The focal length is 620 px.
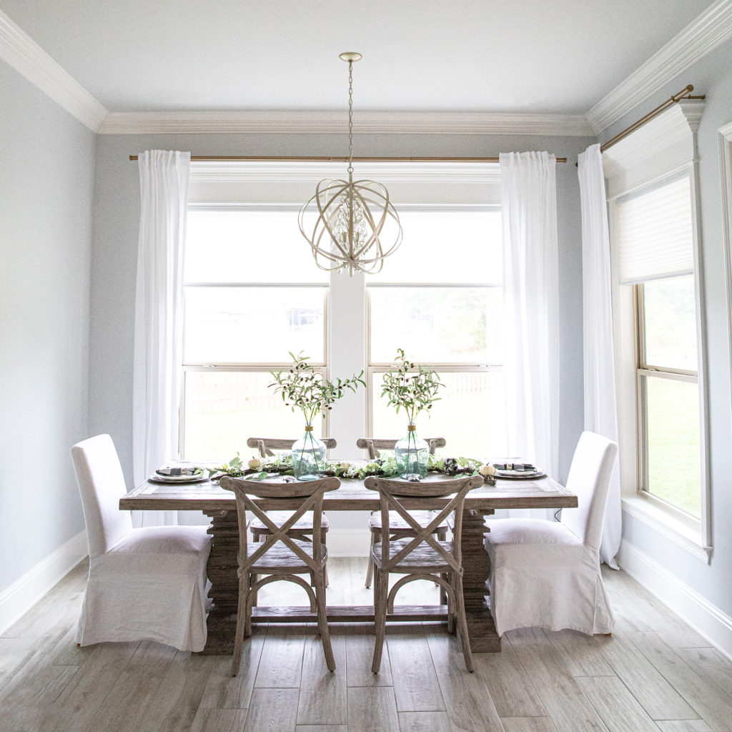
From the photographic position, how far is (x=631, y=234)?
3.78m

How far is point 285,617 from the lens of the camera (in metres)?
2.93

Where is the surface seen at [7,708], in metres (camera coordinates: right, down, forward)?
(-1.34, 1.28, 2.32)

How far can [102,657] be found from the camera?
271cm

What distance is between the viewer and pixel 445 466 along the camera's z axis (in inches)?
122

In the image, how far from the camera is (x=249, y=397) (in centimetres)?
430

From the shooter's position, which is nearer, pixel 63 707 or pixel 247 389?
pixel 63 707

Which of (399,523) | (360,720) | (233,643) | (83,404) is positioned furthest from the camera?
(83,404)

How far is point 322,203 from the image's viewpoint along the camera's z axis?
4191 millimetres

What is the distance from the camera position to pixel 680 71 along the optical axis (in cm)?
321

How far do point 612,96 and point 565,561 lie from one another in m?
2.74

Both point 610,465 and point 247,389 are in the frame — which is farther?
point 247,389

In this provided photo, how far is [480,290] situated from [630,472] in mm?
1539

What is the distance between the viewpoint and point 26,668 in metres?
2.60

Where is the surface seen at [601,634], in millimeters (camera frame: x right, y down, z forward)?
(1109, 1264, 2918)

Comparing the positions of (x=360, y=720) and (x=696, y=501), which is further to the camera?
(x=696, y=501)

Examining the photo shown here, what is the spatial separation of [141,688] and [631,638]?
2170mm

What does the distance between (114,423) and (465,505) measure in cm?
255

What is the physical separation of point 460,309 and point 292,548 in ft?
7.51

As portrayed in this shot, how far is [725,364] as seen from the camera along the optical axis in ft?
9.36

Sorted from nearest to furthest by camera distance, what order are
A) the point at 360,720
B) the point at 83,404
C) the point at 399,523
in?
1. the point at 360,720
2. the point at 399,523
3. the point at 83,404

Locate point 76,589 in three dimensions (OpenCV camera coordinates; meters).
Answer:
(-1.63, 1.26, 3.48)

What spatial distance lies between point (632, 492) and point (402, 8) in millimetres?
3072
